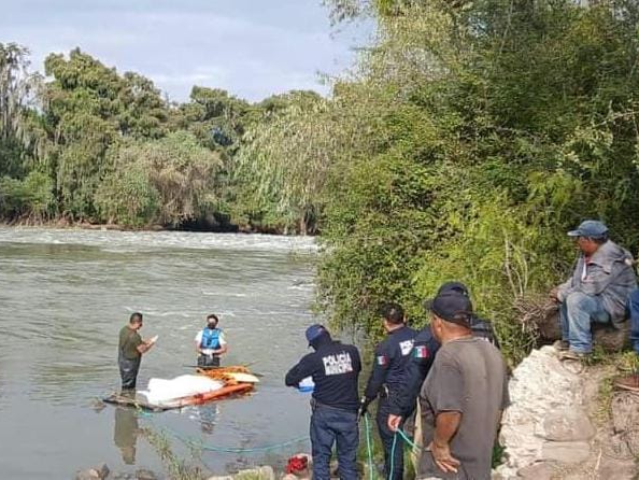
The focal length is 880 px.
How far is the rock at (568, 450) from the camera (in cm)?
642.2
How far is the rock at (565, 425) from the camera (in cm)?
657.8
